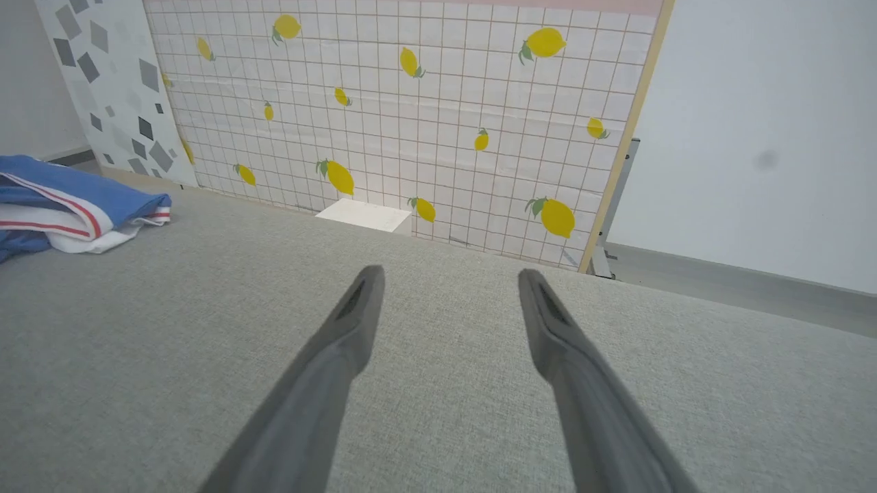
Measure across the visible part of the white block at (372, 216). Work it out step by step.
Actual size ≈ 22.4 cm
Endpoints: (328, 207), (411, 224)
Apparent size = √((411 - 328)² + (224 - 207)²) = 85 px
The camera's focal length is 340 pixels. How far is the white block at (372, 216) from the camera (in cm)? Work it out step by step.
Distance = focal length · actual size / apparent size = 340 · 22.4 / 85 = 89.6 cm
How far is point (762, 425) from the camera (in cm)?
19.0
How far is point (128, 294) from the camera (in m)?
0.251
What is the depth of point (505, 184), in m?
0.755
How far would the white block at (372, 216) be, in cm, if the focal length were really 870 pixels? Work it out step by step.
Distance = focal length · actual size / apparent size = 870 · 22.4 / 85 = 229.3 cm
